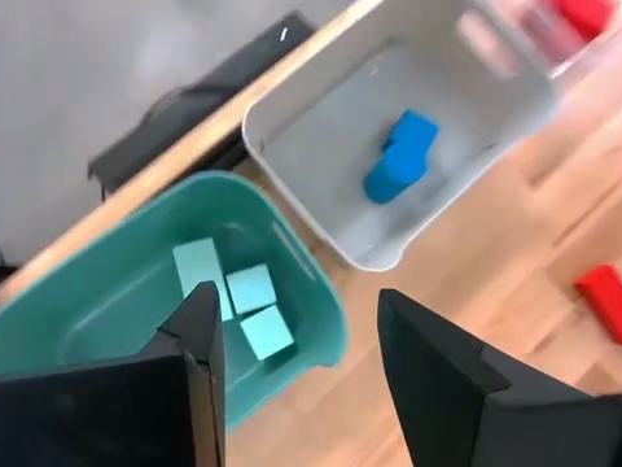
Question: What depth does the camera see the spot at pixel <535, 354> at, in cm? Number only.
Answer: 34.4

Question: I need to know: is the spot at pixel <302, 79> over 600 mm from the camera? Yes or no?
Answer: no

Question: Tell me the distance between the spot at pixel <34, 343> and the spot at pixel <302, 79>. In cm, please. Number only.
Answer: 26.1

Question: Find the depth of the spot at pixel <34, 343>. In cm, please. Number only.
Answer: 28.2

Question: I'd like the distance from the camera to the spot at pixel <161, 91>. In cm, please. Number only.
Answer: 118.8

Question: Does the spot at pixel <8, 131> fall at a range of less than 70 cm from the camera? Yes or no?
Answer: no

